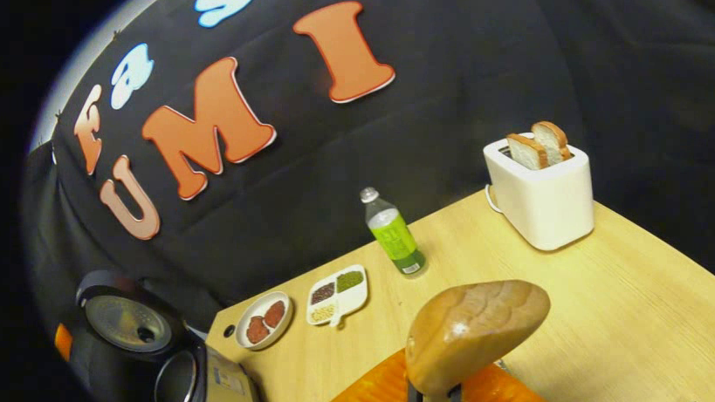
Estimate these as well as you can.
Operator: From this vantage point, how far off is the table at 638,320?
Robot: 17.1 cm
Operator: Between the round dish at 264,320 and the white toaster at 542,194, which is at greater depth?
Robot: the round dish
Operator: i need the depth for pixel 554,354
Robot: 21.8 cm
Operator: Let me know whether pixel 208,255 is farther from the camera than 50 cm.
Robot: yep
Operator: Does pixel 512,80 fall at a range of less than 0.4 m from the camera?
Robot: nope
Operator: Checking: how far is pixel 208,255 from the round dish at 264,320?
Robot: 34.1 cm
